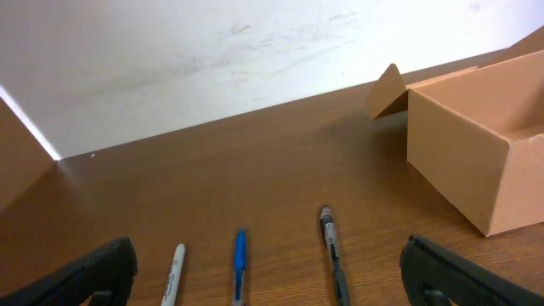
To open up space between the gripper and the white-black marker located at 174,274, which way should the gripper move sideways?
A) left
B) right
-> B
From the gripper, is the black pen located at 331,246 toward the right or left edge of the image?
A) right
B) left
-> A
In the frame, is the blue pen located at 240,263 left or right of the gripper jaws?
A) left
B) right
-> A
